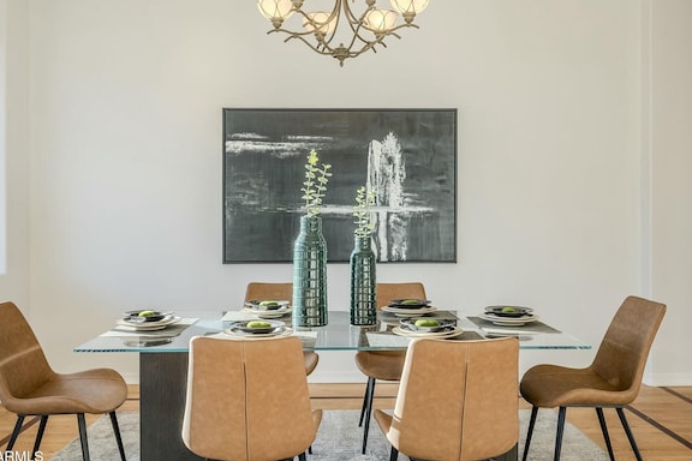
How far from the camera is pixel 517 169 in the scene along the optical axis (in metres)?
4.45

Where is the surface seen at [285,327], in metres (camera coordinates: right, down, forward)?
(-0.25, 0.40, 2.53)

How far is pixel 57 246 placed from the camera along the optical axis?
14.2 ft

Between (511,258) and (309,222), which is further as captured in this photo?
(511,258)

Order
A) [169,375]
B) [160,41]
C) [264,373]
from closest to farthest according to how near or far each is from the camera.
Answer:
[264,373]
[169,375]
[160,41]

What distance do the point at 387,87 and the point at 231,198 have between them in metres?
1.36

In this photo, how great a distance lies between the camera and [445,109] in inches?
173

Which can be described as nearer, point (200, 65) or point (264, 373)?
point (264, 373)

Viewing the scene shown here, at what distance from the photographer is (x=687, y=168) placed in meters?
4.39

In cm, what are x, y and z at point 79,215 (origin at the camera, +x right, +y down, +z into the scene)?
(-188, -11, 435)

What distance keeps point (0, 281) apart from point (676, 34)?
16.0ft

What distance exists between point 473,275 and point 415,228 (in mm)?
547

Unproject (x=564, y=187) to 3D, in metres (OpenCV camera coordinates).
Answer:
(1.57, -0.31, 4.47)

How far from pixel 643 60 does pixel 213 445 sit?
4008mm

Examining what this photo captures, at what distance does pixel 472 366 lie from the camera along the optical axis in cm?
193

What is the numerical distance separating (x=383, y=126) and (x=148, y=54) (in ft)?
5.70

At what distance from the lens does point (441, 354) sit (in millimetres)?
1925

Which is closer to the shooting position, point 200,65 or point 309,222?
point 309,222

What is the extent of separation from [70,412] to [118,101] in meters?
2.55

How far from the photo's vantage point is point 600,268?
449 cm

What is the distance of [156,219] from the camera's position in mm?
4376

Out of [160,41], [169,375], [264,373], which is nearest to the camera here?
[264,373]

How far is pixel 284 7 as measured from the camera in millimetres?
2644
